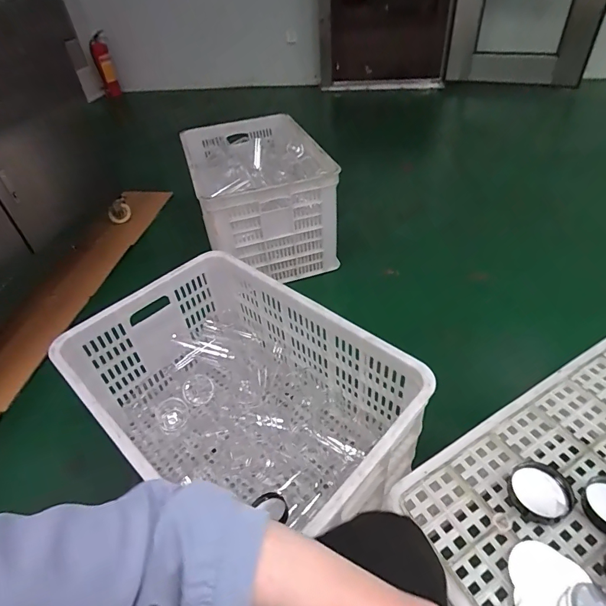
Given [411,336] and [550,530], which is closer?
[550,530]

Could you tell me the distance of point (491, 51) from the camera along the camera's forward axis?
216.6cm

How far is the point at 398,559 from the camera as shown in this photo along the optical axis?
1.256 ft

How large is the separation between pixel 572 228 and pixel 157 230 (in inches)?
74.13

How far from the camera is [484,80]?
2.311 meters

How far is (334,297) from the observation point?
143.1cm

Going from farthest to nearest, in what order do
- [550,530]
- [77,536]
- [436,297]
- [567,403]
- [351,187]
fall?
[436,297] > [351,187] > [567,403] > [550,530] > [77,536]

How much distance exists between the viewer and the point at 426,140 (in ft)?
6.510

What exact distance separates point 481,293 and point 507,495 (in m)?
1.718

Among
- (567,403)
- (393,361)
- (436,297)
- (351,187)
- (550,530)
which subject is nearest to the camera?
(550,530)

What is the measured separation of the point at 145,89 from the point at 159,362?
6.451 ft

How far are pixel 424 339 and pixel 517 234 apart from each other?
0.699 m

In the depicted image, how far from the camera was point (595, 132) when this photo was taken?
190.4cm

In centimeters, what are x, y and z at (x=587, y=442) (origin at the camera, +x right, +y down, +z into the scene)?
(36.6, 17.9, 51.7)

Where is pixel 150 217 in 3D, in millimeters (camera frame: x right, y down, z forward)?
(-604, -340, 1595)

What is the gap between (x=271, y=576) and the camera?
0.964 ft

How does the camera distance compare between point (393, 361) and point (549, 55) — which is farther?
point (549, 55)

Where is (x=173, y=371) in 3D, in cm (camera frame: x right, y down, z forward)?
(-30.6, 16.2, 95.6)

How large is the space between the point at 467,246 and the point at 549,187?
0.478m

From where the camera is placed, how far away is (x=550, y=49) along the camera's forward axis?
2.066 metres

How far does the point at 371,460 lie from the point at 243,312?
546 mm

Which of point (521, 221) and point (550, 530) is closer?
point (550, 530)

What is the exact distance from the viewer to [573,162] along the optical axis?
1.924 meters
